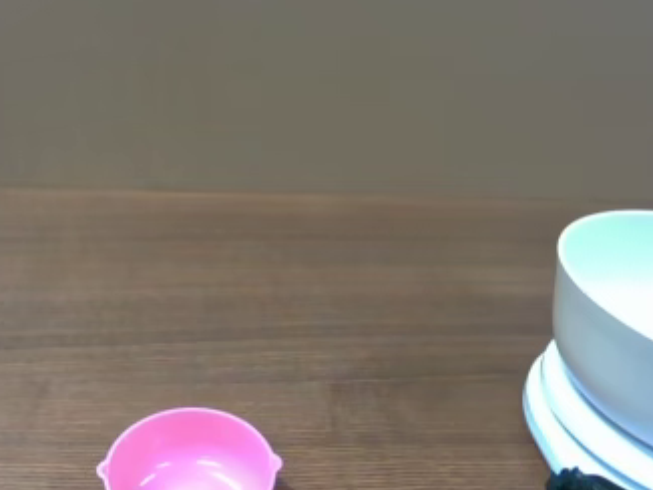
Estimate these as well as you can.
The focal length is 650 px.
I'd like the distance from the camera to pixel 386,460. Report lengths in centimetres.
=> About 33.2 cm from the camera.
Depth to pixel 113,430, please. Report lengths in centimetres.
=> Approximately 32.6 cm.
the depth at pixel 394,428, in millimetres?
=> Its depth is about 354 mm.
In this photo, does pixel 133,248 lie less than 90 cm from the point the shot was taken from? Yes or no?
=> yes
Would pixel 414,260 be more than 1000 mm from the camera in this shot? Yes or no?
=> no
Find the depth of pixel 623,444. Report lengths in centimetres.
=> 30.7 cm.
